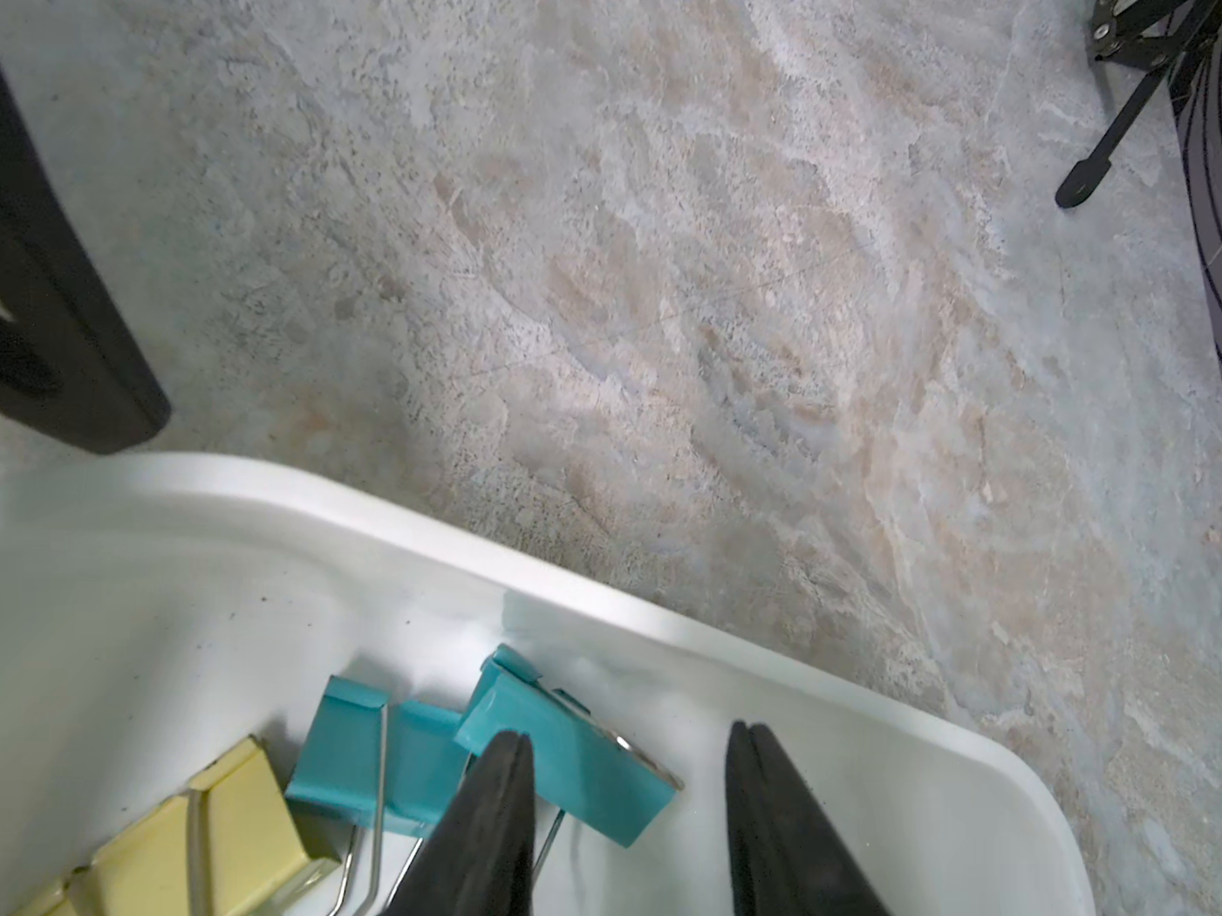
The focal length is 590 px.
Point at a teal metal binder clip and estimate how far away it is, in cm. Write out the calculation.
Pixel: (599, 777)
Edges: (475, 689), (647, 823)
Span in pixels = √((647 - 475)² + (823 - 689)²) = 218 px
Actual span ≈ 5.1 cm
Distance from the camera = focal length · actual span / span in pixels = 590 · 5.1 / 218 = 13.8 cm
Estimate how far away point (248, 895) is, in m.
0.109
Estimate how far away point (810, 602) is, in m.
0.196
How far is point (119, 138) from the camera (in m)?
0.146
